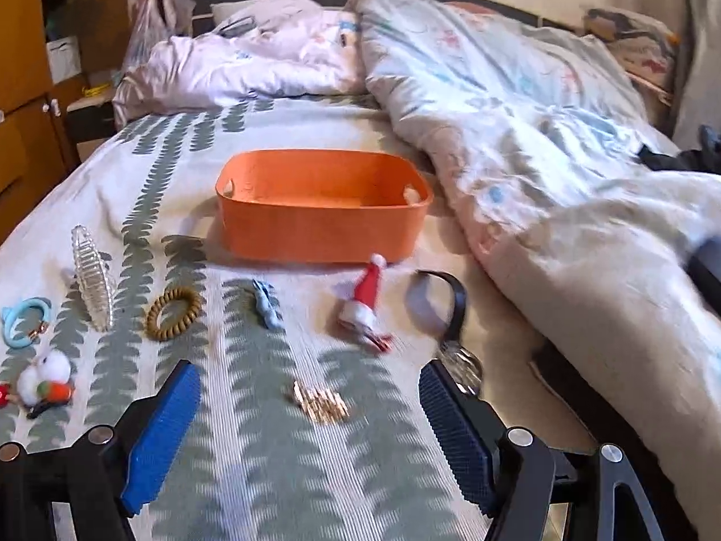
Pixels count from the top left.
narrower than 10 cm, the orange bin @ (x=347, y=186)?
Answer: no
Report the depth value at the orange bin @ (x=347, y=186).
Answer: 42.5 cm
